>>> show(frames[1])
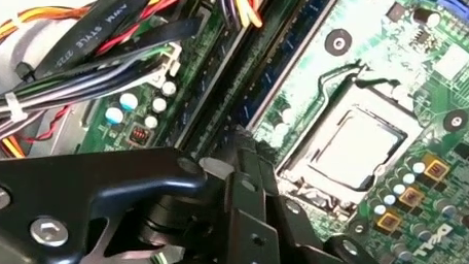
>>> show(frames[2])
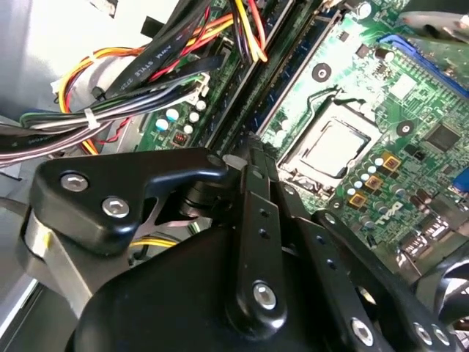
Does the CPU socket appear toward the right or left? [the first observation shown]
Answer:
Right.
